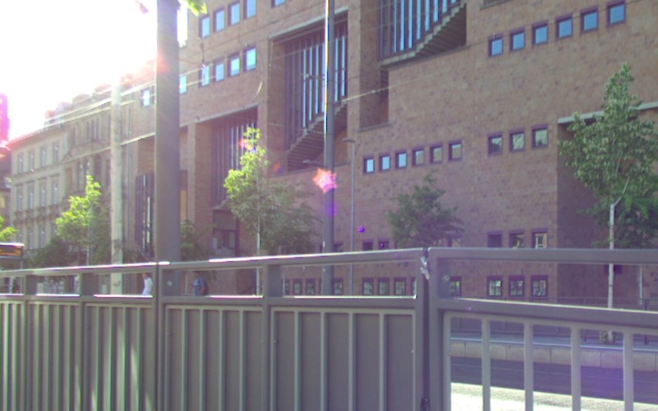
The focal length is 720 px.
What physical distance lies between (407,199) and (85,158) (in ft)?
130

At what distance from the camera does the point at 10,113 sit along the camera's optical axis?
10.1 m

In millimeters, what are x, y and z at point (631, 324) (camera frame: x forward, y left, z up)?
(14253, -6383, -2416)

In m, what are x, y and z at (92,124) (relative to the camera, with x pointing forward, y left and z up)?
(64.88, 19.64, 6.46)

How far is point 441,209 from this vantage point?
30519 mm

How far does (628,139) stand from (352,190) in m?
22.1

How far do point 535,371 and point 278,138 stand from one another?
35.9 m

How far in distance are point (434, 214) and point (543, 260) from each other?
6.65 meters

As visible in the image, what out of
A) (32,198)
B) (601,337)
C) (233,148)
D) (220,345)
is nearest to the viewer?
(601,337)

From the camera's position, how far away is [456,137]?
34.0 meters

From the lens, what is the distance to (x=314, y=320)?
21785 millimetres

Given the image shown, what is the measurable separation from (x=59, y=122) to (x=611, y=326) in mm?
63475

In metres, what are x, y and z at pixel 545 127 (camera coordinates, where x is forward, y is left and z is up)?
(30.22, -9.37, 3.28)

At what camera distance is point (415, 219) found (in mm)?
31515

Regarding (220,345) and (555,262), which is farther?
(555,262)

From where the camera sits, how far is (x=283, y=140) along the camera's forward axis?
1837 inches

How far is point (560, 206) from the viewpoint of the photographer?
29680 mm

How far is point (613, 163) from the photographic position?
13.9 m

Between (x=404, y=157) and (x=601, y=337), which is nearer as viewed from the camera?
(x=601, y=337)

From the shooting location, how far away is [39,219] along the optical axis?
7211cm

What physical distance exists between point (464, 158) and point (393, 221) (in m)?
5.02

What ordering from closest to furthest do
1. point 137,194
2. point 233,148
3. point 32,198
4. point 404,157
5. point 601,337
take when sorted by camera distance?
point 601,337, point 404,157, point 233,148, point 137,194, point 32,198

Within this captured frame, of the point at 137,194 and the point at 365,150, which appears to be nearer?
the point at 365,150
